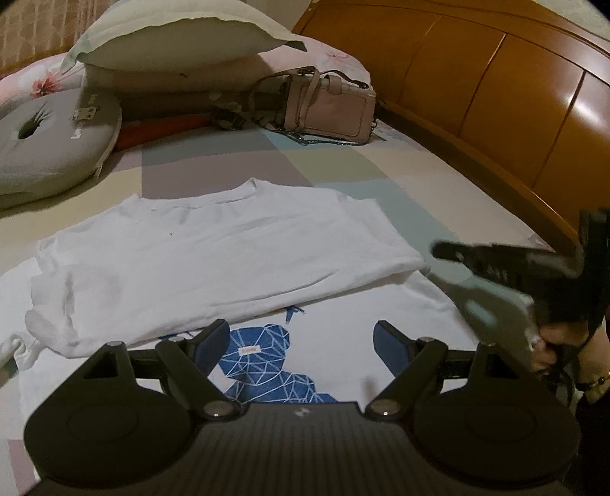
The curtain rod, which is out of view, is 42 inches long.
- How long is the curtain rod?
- 42 inches
- Distance from camera to the bed at pixel 343,167: does it exceed 29 inches?
- No.
- distance camera the spot at pixel 213,267
- About 10.1 inches.
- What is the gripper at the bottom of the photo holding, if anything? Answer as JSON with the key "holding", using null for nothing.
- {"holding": null}
- Estimate how far from the lens point 221,474 is.
- About 1.6 inches.
- If I'm looking through this camera, how far away is point 188,257?
- About 10.2 inches.
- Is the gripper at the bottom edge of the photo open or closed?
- It is open
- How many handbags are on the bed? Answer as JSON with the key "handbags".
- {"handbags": 1}
